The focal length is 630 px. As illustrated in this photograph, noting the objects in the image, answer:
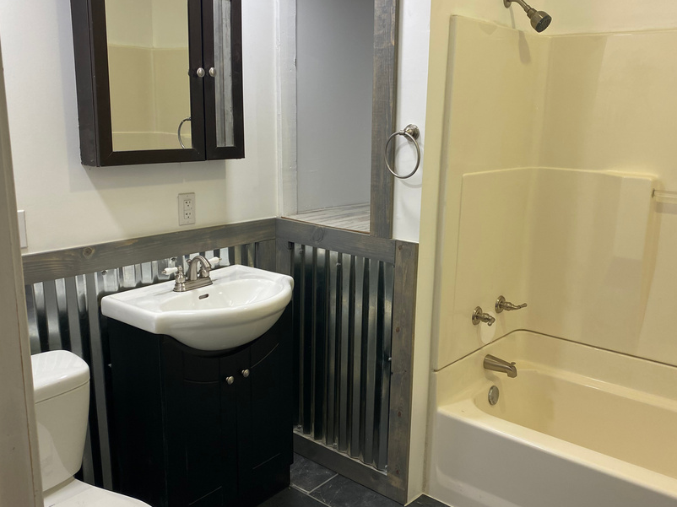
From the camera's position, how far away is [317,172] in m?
2.81

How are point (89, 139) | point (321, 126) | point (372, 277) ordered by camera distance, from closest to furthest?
point (89, 139) < point (372, 277) < point (321, 126)

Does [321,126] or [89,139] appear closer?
[89,139]

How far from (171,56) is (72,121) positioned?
0.39 metres

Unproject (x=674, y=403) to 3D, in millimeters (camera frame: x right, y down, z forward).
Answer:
(1257, 561, 2333)

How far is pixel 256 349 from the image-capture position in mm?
2174

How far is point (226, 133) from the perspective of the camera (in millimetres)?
2362

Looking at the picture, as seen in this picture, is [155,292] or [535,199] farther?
[535,199]

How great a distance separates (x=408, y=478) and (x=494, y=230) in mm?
988

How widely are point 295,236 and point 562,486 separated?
4.39 ft

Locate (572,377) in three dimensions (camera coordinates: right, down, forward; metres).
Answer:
(0.96, 0.51, 2.57)

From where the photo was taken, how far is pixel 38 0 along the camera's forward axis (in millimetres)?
1854

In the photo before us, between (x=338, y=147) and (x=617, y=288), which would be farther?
(x=338, y=147)

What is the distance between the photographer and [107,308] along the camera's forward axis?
205 cm

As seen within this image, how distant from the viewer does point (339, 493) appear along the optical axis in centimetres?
245

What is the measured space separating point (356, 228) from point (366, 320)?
1.15 feet

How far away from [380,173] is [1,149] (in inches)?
70.3

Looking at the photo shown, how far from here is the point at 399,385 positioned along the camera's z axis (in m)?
2.29

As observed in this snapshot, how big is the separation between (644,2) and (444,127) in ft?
2.95

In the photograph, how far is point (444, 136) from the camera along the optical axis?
2139mm

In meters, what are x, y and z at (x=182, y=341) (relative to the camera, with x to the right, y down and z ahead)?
(-0.47, 0.27, 1.94)

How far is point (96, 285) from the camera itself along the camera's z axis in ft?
6.92

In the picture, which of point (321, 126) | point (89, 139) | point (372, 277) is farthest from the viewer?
point (321, 126)
